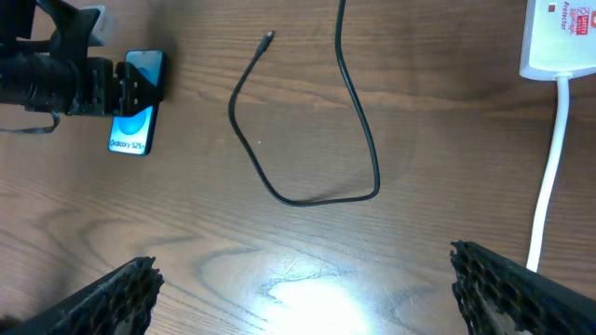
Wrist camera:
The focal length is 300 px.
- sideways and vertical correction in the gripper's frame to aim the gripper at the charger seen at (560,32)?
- Go 238 mm right and 69 mm up.
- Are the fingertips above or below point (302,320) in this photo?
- The fingertips appear above point (302,320) in the photo.
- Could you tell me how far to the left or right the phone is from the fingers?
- I'd say 236 mm left.
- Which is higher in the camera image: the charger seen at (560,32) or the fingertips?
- The charger seen at (560,32) is higher in the camera image.
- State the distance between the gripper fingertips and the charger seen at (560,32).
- 337 mm away.
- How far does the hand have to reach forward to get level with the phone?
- That'd be 335 mm.
